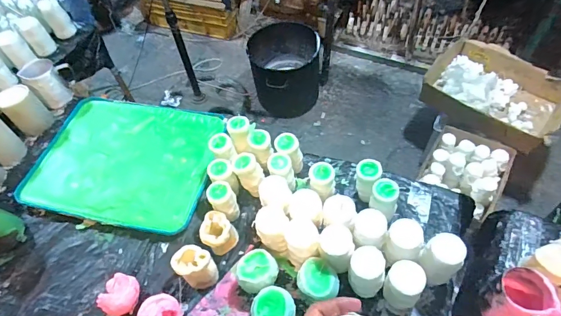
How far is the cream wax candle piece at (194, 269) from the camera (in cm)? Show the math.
Endpoints: (178, 250), (216, 283)
Actual size ≈ 9.8 cm
Apparent size = √((216 - 178)² + (283 - 250)²) = 50 px
Focal length ≈ 380 px
Distance = focal length × actual size / apparent size = 380 × 9.8 / 50 = 74.5 cm
